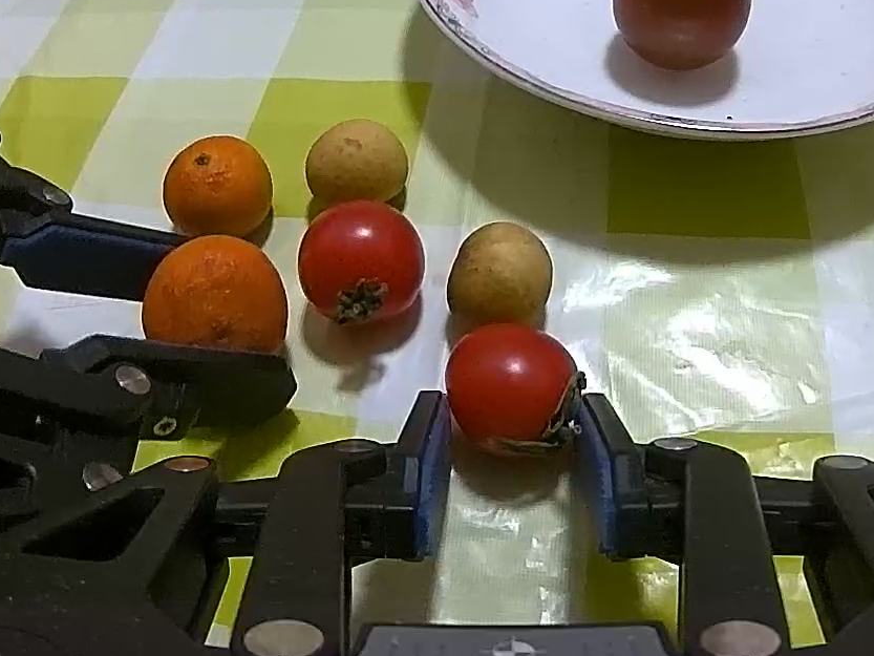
range to the red tomato at <512, 387> (mm): 138
the red tomato at <512, 387> real width (mm): 24
straight-line distance the red tomato at <512, 387> to the flowered white plate at <724, 127> (mm): 80
